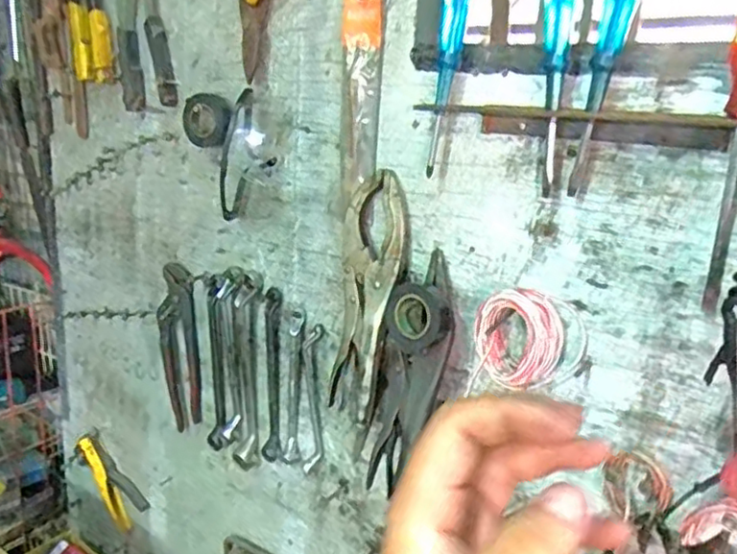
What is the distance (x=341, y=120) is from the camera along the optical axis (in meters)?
0.643

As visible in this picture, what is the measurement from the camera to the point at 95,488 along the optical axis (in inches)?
42.08

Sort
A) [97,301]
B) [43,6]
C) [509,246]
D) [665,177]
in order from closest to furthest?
[665,177] < [509,246] < [43,6] < [97,301]

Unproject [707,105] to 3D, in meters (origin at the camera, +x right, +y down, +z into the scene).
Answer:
(0.244, -0.125, 0.495)

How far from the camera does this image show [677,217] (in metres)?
0.522

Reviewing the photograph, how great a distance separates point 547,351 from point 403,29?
1.049 feet

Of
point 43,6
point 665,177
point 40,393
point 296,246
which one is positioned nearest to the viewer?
point 665,177

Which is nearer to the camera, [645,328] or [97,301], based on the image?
[645,328]

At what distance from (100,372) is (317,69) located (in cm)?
64.9

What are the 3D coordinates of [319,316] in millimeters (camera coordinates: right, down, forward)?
(-58, 45, 731)

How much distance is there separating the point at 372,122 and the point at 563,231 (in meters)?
0.208

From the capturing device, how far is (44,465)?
45.06 inches

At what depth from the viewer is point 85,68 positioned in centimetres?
82.1

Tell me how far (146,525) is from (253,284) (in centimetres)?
53.2

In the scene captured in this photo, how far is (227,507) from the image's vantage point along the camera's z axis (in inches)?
35.61

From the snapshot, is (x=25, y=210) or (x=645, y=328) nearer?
(x=645, y=328)

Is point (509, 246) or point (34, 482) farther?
point (34, 482)

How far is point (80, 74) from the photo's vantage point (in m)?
0.830

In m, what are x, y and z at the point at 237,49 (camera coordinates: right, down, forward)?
(-0.145, -0.251, 0.695)

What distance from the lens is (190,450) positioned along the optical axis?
91.0cm

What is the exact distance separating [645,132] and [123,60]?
0.607 metres

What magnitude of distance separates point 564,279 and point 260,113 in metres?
0.366

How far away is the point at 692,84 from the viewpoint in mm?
498
